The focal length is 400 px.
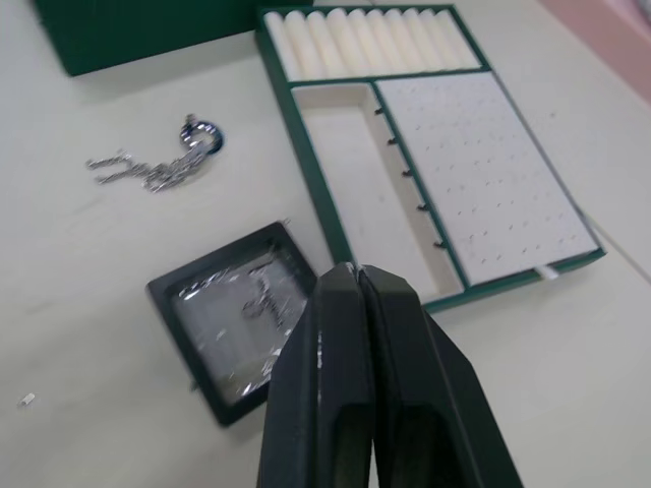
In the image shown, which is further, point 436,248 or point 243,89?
point 243,89

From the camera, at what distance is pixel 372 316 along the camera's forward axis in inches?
2.83

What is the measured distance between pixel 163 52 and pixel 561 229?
26.3cm

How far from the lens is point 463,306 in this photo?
22.4 centimetres

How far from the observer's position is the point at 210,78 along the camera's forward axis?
0.245 m

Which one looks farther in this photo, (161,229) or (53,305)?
(161,229)

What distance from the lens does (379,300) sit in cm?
7.3

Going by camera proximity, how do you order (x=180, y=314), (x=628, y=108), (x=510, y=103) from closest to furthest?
1. (x=180, y=314)
2. (x=510, y=103)
3. (x=628, y=108)

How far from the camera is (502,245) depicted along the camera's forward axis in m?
0.219

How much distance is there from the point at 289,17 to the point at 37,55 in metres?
0.148

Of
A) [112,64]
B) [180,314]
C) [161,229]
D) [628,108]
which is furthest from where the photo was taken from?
[628,108]

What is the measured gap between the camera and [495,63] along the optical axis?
0.318m

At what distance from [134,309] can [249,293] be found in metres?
0.053

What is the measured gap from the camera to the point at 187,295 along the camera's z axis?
0.179 metres

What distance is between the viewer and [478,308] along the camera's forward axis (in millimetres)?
226

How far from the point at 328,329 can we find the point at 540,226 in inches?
8.17

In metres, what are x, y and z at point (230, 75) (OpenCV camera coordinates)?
(-0.060, -0.105, 0.250)

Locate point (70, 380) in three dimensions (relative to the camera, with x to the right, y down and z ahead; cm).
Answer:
(-10.6, 5.7, 16.6)

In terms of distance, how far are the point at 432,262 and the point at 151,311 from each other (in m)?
0.145

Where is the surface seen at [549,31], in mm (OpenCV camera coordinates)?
(203, -192, 356)

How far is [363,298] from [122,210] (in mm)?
167

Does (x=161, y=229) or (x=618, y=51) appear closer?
(x=161, y=229)

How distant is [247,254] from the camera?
0.191 meters
